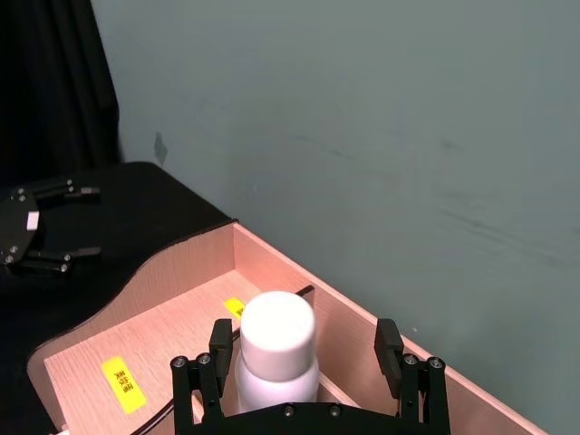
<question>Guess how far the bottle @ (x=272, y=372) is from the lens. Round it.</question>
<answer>roughly 16 centimeters</answer>
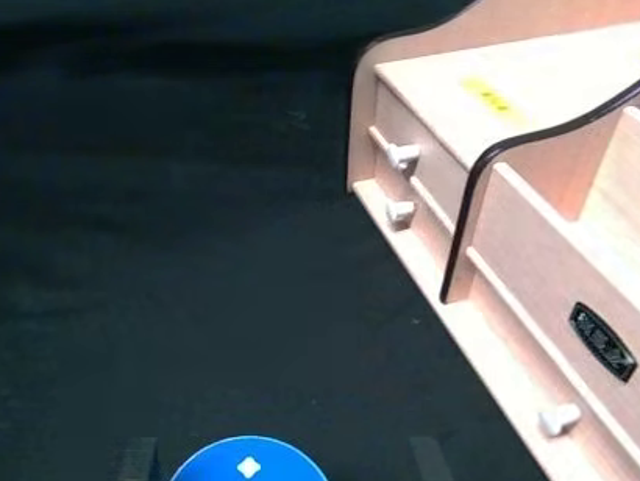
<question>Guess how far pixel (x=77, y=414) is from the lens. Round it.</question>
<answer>roughly 26 centimeters</answer>
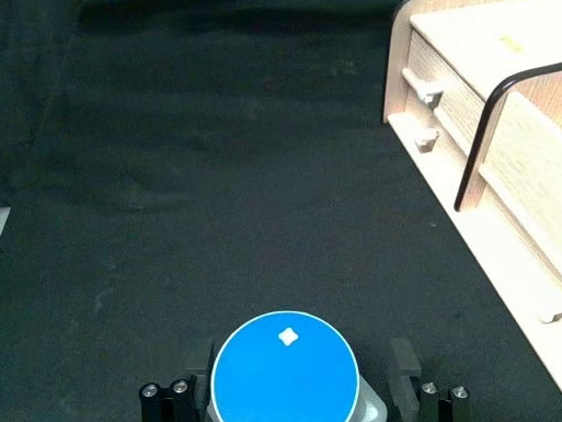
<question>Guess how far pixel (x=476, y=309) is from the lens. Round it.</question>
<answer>roughly 23 centimeters</answer>
